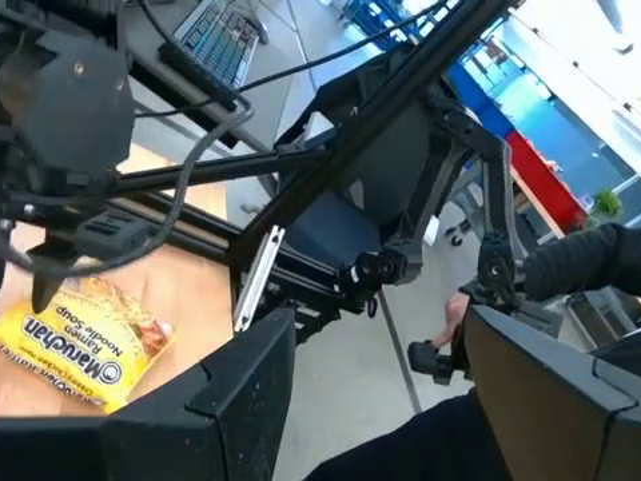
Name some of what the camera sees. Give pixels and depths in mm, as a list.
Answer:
- packet (66, 350): 384 mm

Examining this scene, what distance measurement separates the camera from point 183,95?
76.7cm

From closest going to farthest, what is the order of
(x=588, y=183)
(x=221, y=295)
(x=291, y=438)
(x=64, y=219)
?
(x=64, y=219)
(x=221, y=295)
(x=291, y=438)
(x=588, y=183)

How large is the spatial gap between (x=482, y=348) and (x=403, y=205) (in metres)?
1.759

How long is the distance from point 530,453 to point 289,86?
112.7cm

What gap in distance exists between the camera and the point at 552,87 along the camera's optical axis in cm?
492.8

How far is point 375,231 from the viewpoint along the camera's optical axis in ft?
6.245

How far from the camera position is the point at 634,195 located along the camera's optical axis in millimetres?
4548

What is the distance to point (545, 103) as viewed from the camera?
4734mm

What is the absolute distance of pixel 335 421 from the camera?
192.6 cm

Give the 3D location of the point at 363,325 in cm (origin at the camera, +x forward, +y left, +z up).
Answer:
(257.4, -26.2, -50.7)

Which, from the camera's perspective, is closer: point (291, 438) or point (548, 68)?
point (291, 438)

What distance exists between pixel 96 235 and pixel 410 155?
5.071 ft

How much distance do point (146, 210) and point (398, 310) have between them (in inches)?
100.27

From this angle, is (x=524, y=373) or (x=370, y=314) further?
(x=370, y=314)

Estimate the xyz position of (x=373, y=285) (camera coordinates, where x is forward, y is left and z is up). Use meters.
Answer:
(0.767, -0.095, -0.080)

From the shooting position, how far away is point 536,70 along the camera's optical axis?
4957 mm

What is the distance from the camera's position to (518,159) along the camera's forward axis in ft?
11.387
